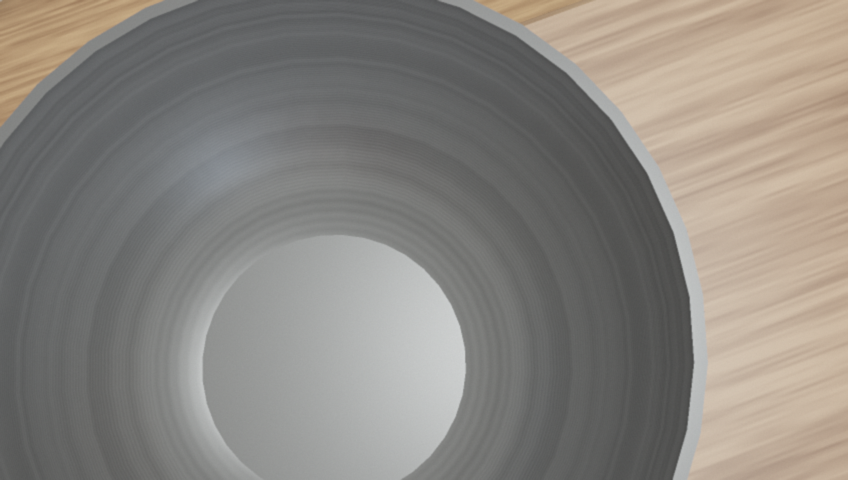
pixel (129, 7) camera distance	1.292 meters
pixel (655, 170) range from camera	0.302 meters
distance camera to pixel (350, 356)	0.358 meters
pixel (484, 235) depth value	0.356 meters
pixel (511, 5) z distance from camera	1.288 meters
